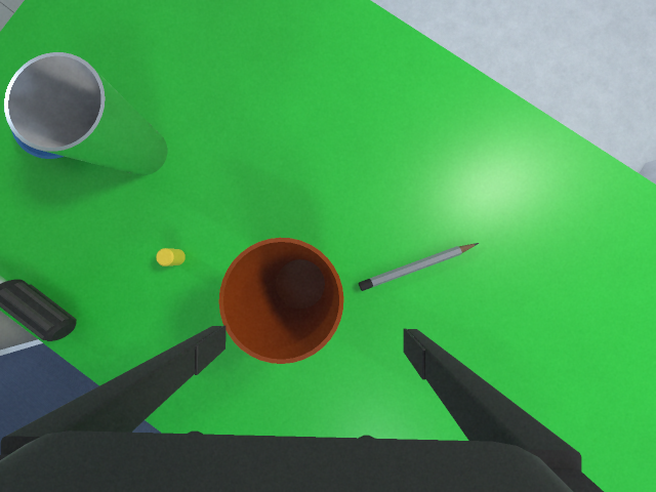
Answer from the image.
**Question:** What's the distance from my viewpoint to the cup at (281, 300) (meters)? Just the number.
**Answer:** 0.270

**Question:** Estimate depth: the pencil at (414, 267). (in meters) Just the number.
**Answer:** 0.266

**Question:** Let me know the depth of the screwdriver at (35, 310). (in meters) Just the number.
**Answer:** 0.255

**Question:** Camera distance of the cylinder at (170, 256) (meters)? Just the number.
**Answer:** 0.257

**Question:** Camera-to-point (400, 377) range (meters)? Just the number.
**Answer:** 0.270

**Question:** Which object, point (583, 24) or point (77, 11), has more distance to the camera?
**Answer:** point (583, 24)

